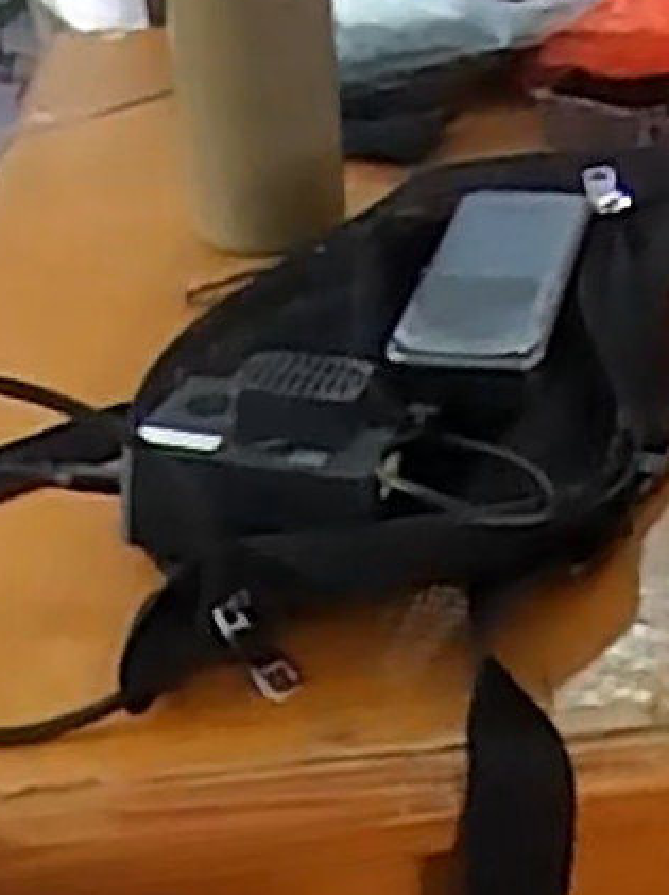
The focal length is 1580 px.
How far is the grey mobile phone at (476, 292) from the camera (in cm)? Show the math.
Edge pixels: (388, 360), (588, 200)
Real size across the view ~ 9.2 cm
Size in the image = sqrt((588 - 388)**2 + (360 - 200)**2) = 256 px
Depth = focal length * real size / size in the image = 1580 * 9.2 / 256 = 56.8 cm
